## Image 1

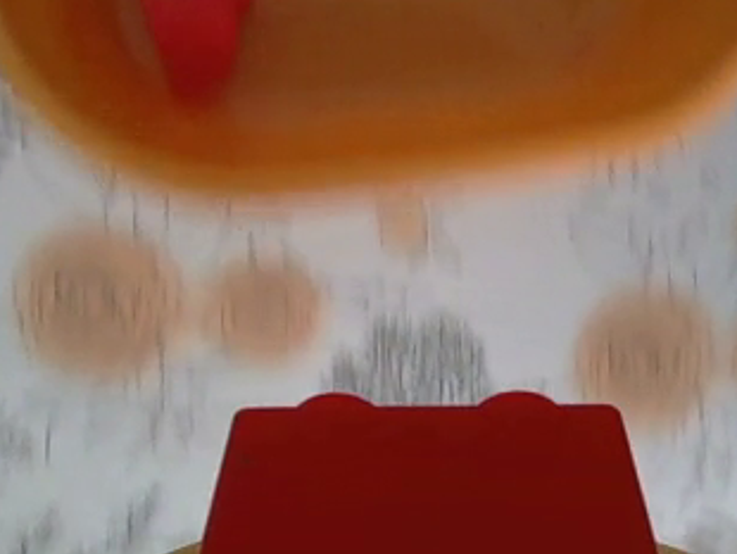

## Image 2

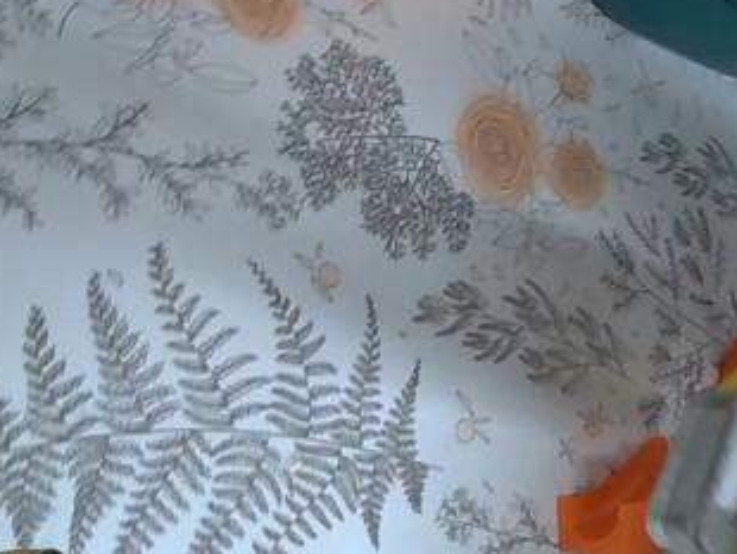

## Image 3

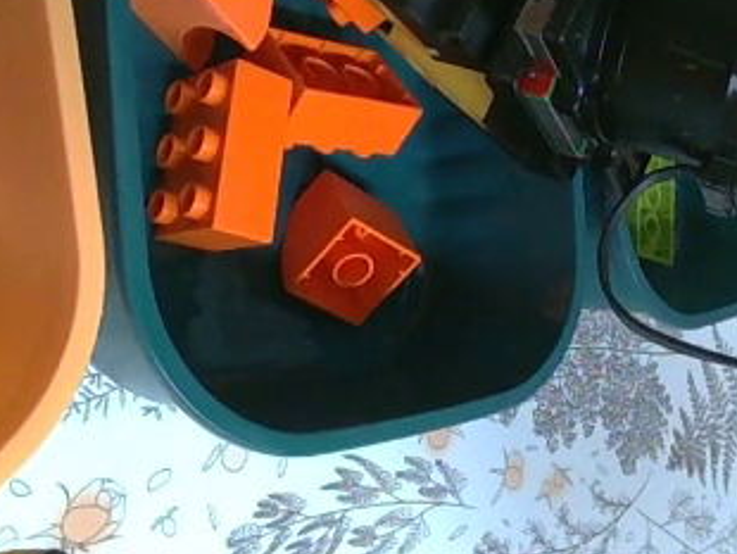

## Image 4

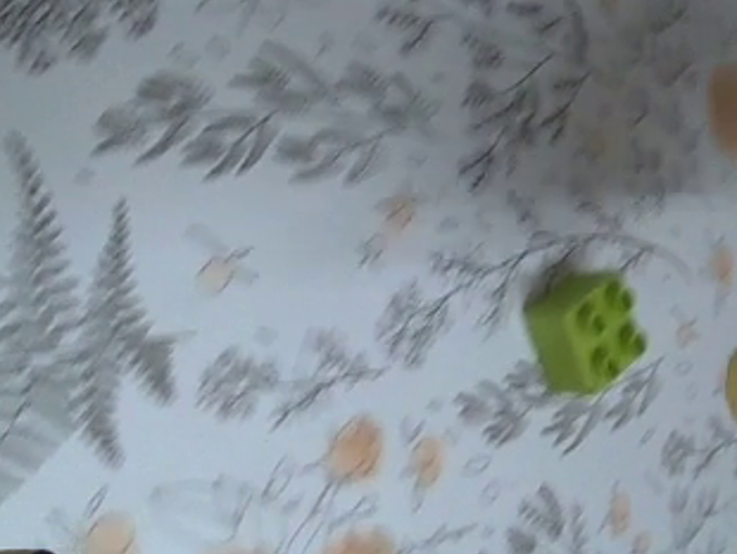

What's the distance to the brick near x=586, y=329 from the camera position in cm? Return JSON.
{"value_cm": 29.2}

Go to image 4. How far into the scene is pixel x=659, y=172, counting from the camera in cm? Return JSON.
{"value_cm": 35.6}

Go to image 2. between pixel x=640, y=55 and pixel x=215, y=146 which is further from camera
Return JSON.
{"value": "pixel x=640, y=55"}

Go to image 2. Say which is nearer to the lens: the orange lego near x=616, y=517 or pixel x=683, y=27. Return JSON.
{"value": "orange lego near x=616, y=517"}

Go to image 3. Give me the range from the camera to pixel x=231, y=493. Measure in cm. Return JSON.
{"value_cm": 28.3}

